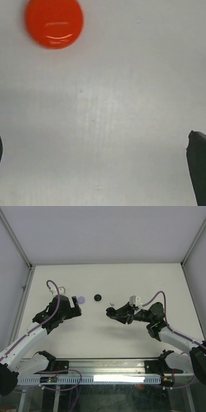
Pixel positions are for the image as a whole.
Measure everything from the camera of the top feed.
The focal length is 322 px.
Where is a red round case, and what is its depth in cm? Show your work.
Position in the image: (54, 19)
Endpoints: (23, 19), (83, 19)
Apparent size = 83 − 23 = 60 px
Real size ≈ 4.9 cm
Distance from the camera = focal length × real size ÷ apparent size = 322 × 4.9 ÷ 60 = 26.3 cm
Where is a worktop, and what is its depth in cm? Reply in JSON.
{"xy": [100, 112], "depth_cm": 28.9}
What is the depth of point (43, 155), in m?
0.278
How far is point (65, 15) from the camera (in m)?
0.257
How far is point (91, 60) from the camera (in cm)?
28.4
